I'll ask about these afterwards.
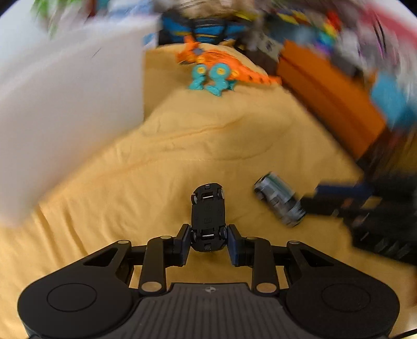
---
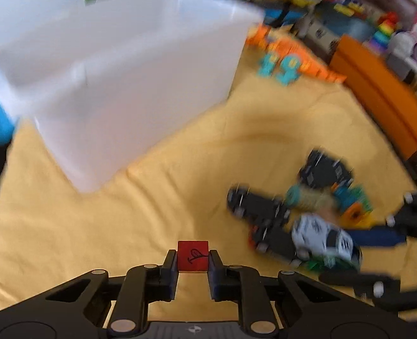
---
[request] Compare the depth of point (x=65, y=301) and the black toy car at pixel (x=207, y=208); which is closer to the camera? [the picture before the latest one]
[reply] point (x=65, y=301)
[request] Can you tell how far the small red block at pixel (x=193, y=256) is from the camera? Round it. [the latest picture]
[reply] 14 cm
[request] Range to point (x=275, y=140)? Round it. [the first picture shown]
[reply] 24 cm
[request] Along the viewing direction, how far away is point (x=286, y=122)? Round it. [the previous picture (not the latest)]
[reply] 26 cm
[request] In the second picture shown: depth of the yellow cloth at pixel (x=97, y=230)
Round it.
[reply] 19 cm
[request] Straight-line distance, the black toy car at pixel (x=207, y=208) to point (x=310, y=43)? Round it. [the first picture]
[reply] 54 cm
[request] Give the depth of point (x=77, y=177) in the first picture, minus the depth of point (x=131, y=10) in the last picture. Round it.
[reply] -8 cm
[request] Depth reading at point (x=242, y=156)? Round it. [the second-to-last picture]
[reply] 22 cm
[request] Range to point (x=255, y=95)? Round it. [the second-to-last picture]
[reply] 31 cm
